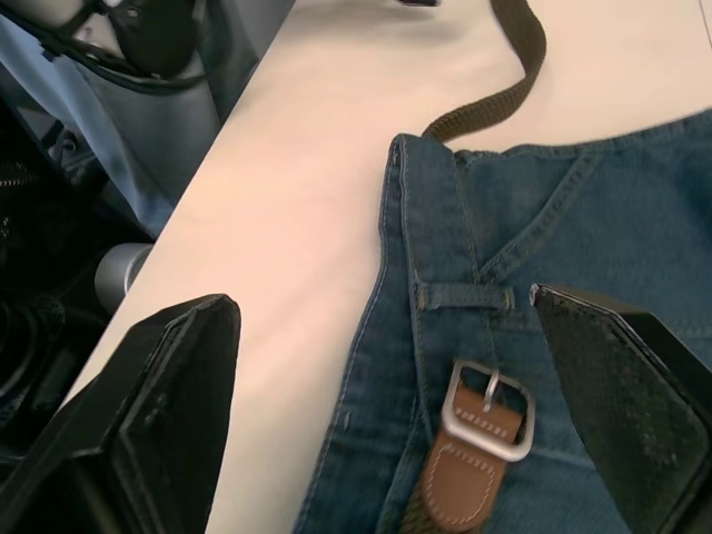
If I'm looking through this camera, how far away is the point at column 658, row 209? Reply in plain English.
It's roughly 27.2 centimeters from the lens.
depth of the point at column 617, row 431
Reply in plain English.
About 7.2 centimeters.
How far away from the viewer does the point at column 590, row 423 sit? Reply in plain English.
8.1 centimeters from the camera.
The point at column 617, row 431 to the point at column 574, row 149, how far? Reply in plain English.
I'd say 27.4 centimeters.
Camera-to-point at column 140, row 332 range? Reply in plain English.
Estimated at 7.1 centimeters.
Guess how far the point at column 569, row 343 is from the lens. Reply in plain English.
Estimated at 8.8 centimeters.
